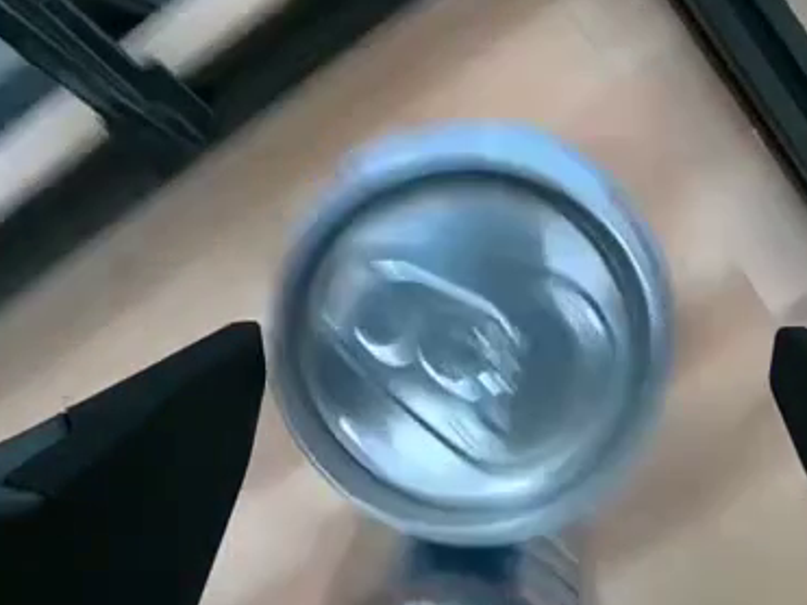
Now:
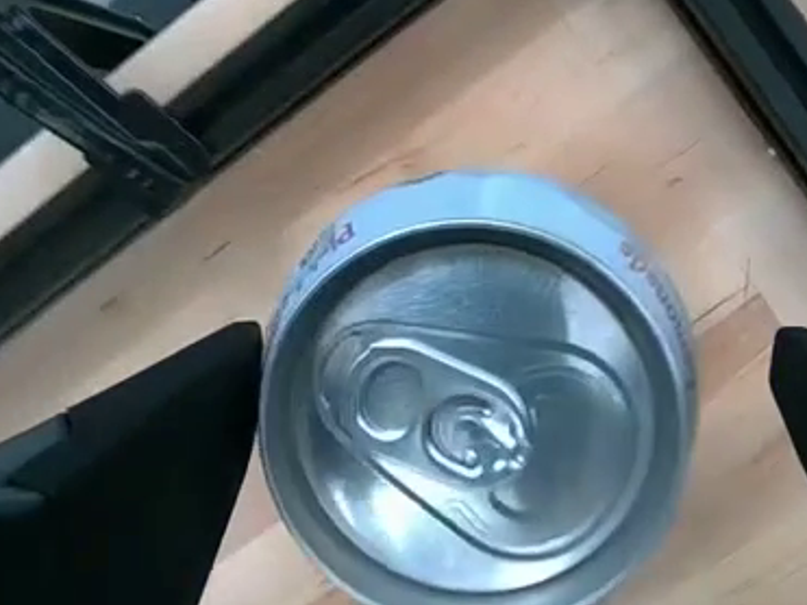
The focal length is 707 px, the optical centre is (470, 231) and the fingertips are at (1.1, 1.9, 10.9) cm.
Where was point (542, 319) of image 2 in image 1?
[530, 251]
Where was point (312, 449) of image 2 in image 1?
[317, 373]
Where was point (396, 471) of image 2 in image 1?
[395, 388]
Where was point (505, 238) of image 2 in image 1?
[497, 175]
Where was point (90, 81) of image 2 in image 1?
[108, 48]
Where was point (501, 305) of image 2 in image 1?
[493, 238]
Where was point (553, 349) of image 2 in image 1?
[540, 278]
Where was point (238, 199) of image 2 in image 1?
[247, 164]
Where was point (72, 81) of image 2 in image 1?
[91, 47]
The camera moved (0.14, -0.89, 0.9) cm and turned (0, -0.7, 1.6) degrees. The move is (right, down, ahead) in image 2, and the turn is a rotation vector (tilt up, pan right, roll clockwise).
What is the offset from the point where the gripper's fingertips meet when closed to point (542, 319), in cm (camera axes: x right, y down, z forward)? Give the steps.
Match in image 1: (530, 251)
Lens distortion: small
With the camera's turn undone = (530, 251) rotated by (0, 0.7, -1.6) degrees = (539, 249)
Disparity in y = 249 - 319 = -70 px
Pixels from centre = 249 - 231 = 18 px
Depth = (focal length × move down - pixels from centre × move ahead) / disparity = (707 × (-0.89) - 18 × 0.9) / (-70) = (-629.23 - 16.2) / (-70) = -645.43 / (-70) = 9.2 cm
Right of the camera = (x - centre x) × depth / focal length = (542 - 470) × 9.2 / 707 = 0.9 cm
Down from the camera = (y - centre y) × depth / focal length = (319 - 231) × 9.2 / 707 = 1.1 cm
From the fingertips = (right, down, depth) - fingertips = (0.9, 1.1, 9.2) - (1.1, 1.9, 10.9) = (-0.2, -0.8, -1.7) cm
Between the fingers? maybe
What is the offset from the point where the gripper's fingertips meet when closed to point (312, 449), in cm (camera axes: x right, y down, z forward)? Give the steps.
Match in image 1: (317, 373)
Lens distortion: small
With the camera's turn undone = (317, 373) rotated by (0, 0.7, -1.6) degrees = (330, 377)
Disparity in y = 377 - 449 = -72 px
Pixels from centre = 377 - 231 = 146 px
Depth = (focal length × move down - pixels from centre × move ahead) / disparity = (707 × (-0.89) - 146 × 0.9) / (-72) = (-629.23 - 131.4) / (-72) = -760.63 / (-72) = 10.6 cm
Right of the camera = (x - centre x) × depth / focal length = (312 - 470) × 10.6 / 707 = -2.4 cm
Down from the camera = (y - centre y) × depth / focal length = (449 - 231) × 10.6 / 707 = 3.3 cm
From the fingertips = (right, down, depth) - fingertips = (-2.4, 3.3, 10.6) - (1.1, 1.9, 10.9) = (-3.5, 1.4, -0.3) cm
Between the fingers? maybe
